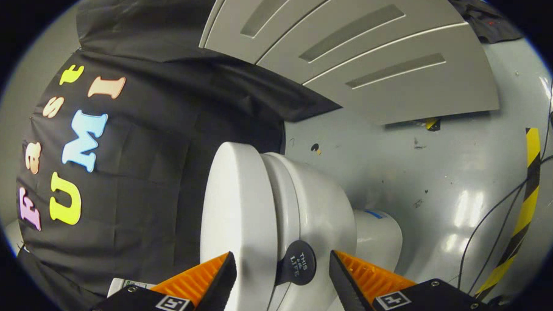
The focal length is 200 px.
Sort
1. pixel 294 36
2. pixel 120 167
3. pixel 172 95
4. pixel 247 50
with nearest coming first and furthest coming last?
pixel 294 36 → pixel 247 50 → pixel 120 167 → pixel 172 95

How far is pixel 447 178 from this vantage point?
238 mm

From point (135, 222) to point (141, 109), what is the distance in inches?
25.49

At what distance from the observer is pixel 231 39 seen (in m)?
0.234

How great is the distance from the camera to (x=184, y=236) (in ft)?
2.601

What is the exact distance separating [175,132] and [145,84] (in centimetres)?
41.2

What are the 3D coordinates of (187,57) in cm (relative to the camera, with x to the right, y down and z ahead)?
(-42.6, -54.9, 78.3)

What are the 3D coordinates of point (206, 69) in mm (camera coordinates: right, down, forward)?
(-365, -520, 903)

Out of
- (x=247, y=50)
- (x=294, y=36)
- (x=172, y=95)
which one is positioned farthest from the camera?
(x=172, y=95)

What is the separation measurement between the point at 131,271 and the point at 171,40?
4.303ft

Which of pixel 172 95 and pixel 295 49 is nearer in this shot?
pixel 295 49

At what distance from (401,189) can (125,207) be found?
106.9 centimetres

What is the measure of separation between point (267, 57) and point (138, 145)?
870 mm

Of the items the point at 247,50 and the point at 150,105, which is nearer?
the point at 247,50

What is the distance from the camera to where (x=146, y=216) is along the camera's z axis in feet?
2.477

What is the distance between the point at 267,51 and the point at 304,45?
0.060m

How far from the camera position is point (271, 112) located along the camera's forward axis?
1051 mm

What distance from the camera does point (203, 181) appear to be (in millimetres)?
892

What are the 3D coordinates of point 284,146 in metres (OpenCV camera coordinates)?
(0.038, -0.050, 1.013)

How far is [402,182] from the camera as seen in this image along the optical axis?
32.9 centimetres

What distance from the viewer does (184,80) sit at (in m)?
0.903

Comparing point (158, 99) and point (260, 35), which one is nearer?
point (260, 35)

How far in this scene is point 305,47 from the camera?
216 millimetres
